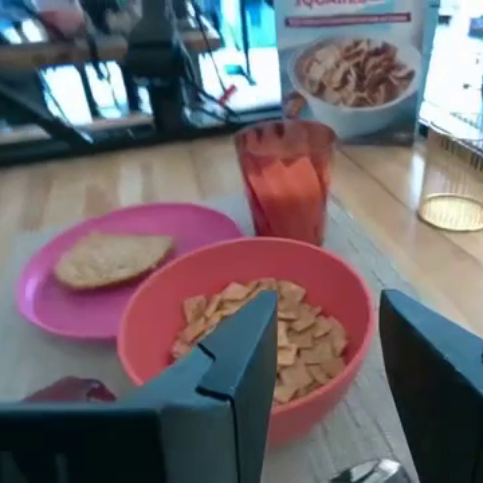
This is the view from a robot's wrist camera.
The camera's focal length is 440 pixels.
| the bowl seen at (314, 341) in-plane end effector correction | left by 0.001 m and down by 0.102 m |
| TCP to the bowl seen at (314, 341) along tool axis | 0.144 m |
